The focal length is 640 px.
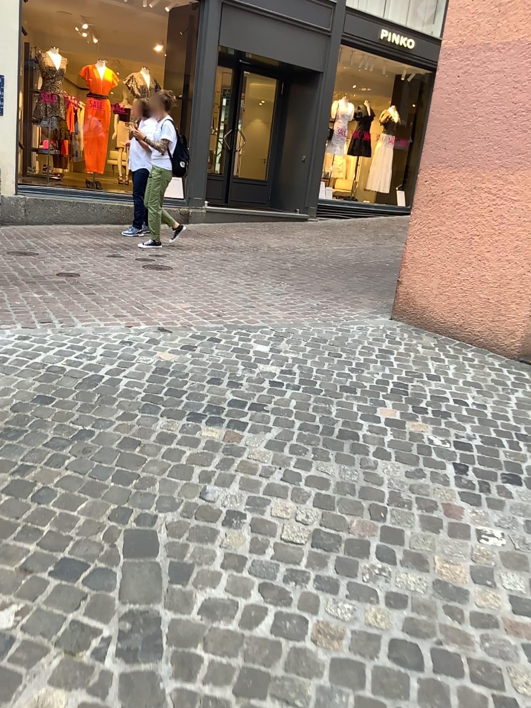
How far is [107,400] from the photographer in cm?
295

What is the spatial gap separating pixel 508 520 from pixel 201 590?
3.91ft

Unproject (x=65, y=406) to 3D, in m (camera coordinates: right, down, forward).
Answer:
(-0.89, 0.23, 2.85)

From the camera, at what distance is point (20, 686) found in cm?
153

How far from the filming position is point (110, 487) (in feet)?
7.65

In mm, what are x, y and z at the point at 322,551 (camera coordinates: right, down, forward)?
(187, 651, 2130)

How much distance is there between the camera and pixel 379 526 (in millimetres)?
2278

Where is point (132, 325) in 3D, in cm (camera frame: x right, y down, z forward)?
(-84, -18, 403)

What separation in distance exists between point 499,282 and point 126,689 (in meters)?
3.39

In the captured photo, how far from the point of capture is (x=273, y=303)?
478 cm

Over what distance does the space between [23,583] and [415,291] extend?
3.41 metres

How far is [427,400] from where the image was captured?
3328mm

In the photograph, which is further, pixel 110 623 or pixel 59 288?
pixel 59 288

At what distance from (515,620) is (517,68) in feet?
10.8

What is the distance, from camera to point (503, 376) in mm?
3739

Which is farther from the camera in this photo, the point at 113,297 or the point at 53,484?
the point at 113,297

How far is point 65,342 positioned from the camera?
3.54 meters

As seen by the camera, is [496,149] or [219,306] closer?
[496,149]

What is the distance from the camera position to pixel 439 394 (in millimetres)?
3421

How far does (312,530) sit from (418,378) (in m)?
1.60

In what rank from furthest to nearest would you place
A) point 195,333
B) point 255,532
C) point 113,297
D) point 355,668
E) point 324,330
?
1. point 113,297
2. point 324,330
3. point 195,333
4. point 255,532
5. point 355,668

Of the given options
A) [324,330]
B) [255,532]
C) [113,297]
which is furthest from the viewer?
[113,297]

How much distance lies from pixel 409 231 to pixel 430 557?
285 centimetres
